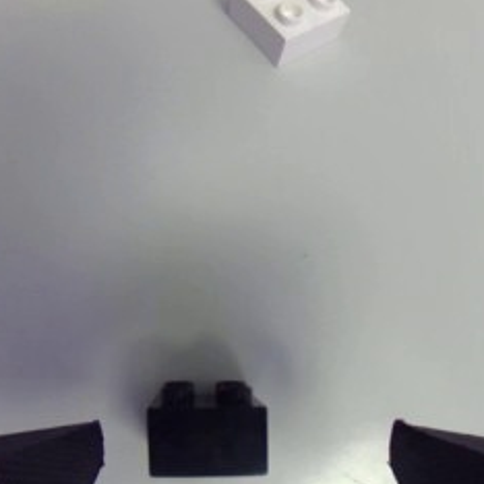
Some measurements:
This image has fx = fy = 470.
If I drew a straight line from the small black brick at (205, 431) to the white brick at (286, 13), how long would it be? roughly 5.4 inches
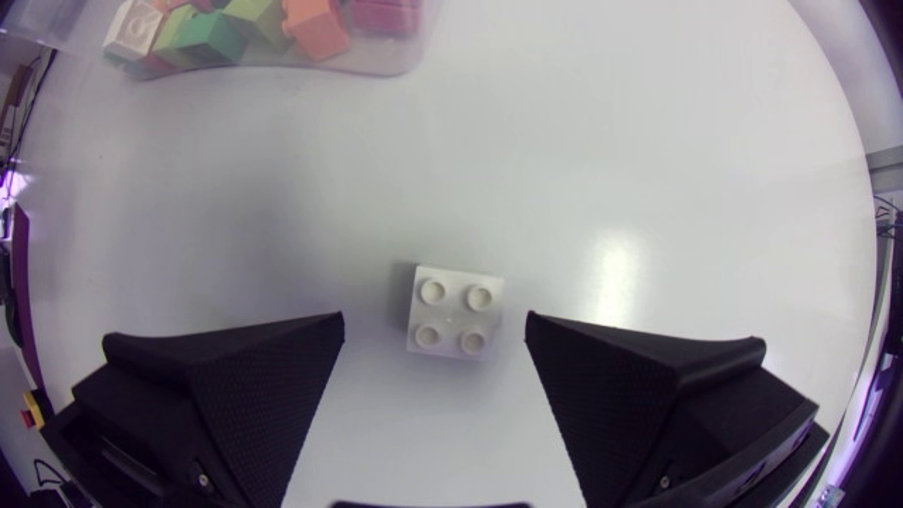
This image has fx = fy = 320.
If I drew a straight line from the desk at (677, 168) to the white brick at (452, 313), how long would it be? roughly 5.3 inches
